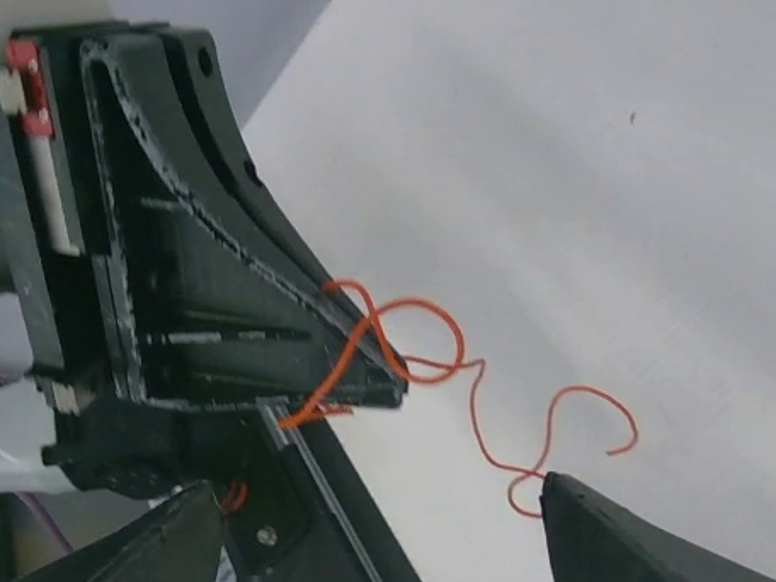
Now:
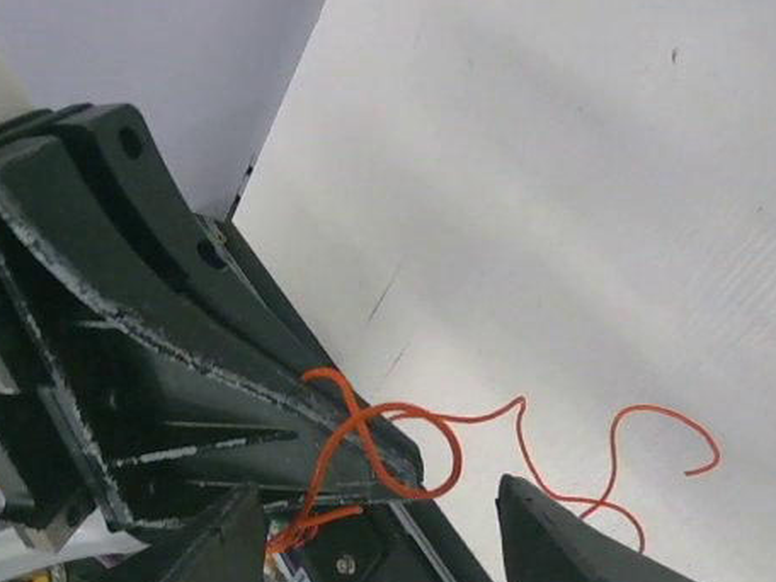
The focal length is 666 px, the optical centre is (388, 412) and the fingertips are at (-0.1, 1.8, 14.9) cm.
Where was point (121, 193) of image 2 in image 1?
[196, 99]
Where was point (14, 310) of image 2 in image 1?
[97, 177]
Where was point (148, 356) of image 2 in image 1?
[197, 244]
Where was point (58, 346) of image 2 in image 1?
[124, 218]
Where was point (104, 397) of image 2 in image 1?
[147, 277]
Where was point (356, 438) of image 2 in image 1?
[363, 343]
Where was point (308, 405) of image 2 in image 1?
[327, 309]
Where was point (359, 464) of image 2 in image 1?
[359, 368]
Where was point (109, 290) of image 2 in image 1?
[184, 173]
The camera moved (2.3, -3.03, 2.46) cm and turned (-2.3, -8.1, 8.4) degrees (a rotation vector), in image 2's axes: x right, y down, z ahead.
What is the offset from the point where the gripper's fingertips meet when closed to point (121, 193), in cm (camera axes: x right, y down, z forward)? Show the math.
Same point in image 1: (196, 99)
Lens distortion: small
Corrected for the turn = (196, 99) rotated by (2.3, 8.1, -8.4) degrees = (247, 102)
Parallax in x = 247 - 121 = 126 px
Pixels from centre = 247 - 388 = -141 px
Depth = (focal length * move right - pixels from centre * move ahead) / parallax = (666 * 2.3 - (-141) * 2.46) / 126 = (1531.8 - (-346.86)) / 126 = 1878.66 / 126 = 14.9 cm
Right of the camera = (x - centre x) * depth / focal length = (121 - 388) * 14.9 / 666 = -6.0 cm
Down from the camera = (y - centre y) * depth / focal length = (193 - 412) * 14.9 / 666 = -4.9 cm
From the fingertips = (right, down, depth) - fingertips = (-6.0, -4.9, 14.9) - (-0.1, 1.8, 14.9) = (-5.9, -6.7, 0.0) cm
Between the fingers? no
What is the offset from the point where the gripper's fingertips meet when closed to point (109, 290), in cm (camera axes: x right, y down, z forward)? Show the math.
Same point in image 1: (184, 173)
Lens distortion: small
Corrected for the turn = (184, 173) rotated by (2.3, 8.1, -8.4) degrees = (247, 177)
Parallax in x = 247 - 109 = 138 px
Pixels from centre = 247 - 388 = -141 px
Depth = (focal length * move right - pixels from centre * move ahead) / parallax = (666 * 2.3 - (-141) * 2.46) / 138 = (1531.8 - (-346.86)) / 138 = 1878.66 / 138 = 13.6 cm
Right of the camera = (x - centre x) * depth / focal length = (109 - 388) * 13.6 / 666 = -5.7 cm
Down from the camera = (y - centre y) * depth / focal length = (290 - 412) * 13.6 / 666 = -2.5 cm
From the fingertips = (right, down, depth) - fingertips = (-5.7, -2.5, 13.6) - (-0.1, 1.8, 14.9) = (-5.6, -4.3, -1.3) cm
Between the fingers? no
